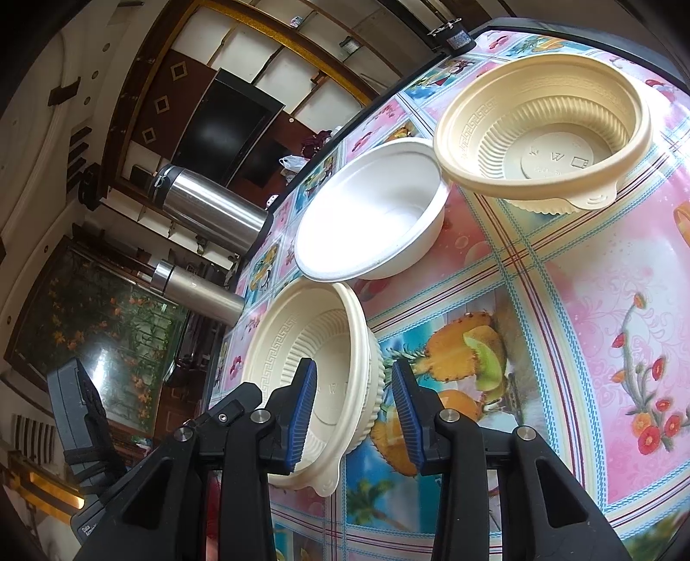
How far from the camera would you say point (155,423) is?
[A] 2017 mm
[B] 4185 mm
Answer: A
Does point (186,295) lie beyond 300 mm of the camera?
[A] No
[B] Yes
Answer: B
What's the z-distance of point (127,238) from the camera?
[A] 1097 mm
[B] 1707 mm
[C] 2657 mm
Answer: C
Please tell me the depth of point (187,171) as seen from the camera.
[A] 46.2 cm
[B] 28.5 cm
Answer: A
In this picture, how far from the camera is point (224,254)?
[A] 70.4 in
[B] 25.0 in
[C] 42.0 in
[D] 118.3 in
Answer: D
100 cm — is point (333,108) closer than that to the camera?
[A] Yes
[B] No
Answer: B
